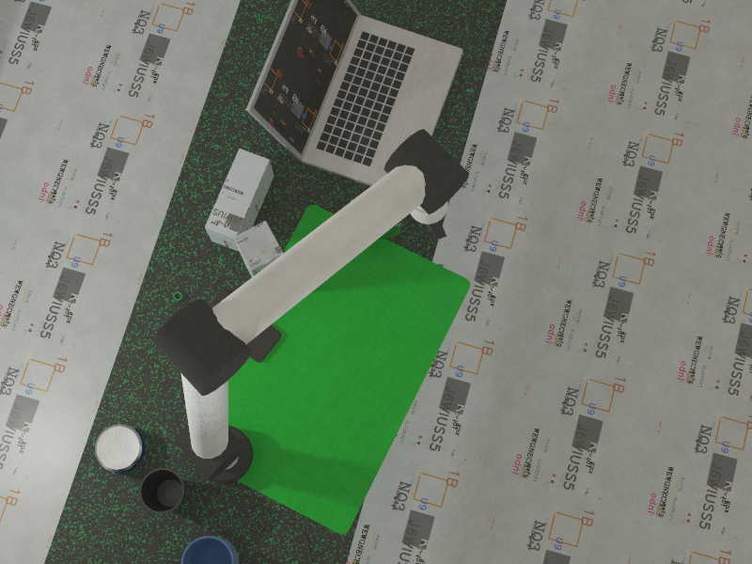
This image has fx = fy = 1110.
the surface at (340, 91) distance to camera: 2.2 m.
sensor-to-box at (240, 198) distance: 2.0 m.
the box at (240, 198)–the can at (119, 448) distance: 0.5 m.
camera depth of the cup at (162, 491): 2.0 m.
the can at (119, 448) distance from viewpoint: 2.0 m.
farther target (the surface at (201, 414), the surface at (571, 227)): The surface at (571, 227).
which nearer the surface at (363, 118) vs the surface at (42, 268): The surface at (363, 118).
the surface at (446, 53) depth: 2.2 m.
